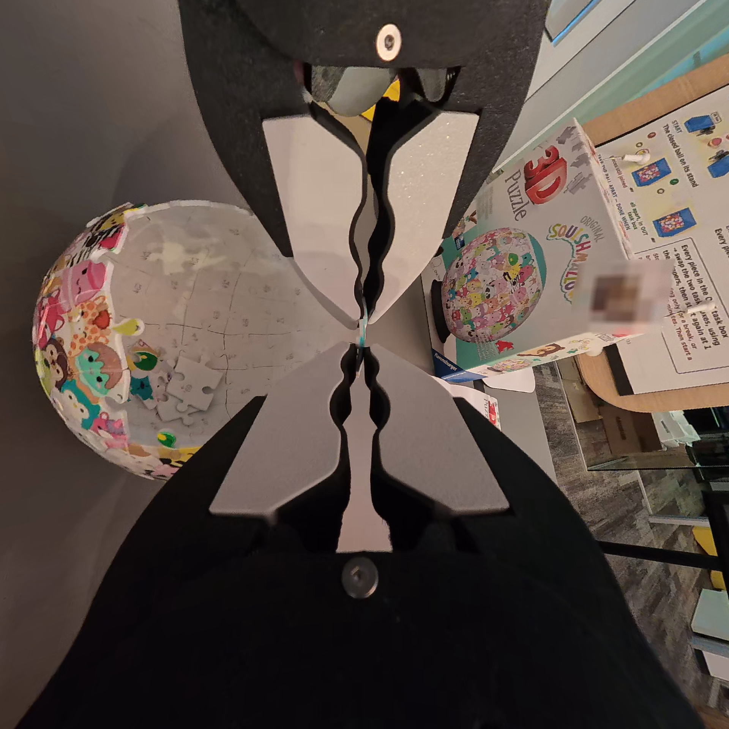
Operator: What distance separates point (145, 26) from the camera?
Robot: About 253 mm.
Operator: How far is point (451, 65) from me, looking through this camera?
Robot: About 78 mm.
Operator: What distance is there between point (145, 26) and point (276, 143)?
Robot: About 318 mm.
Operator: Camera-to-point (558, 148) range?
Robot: About 275 mm.
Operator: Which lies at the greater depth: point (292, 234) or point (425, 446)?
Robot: Point (292, 234).
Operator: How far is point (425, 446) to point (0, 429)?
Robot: About 201 mm.
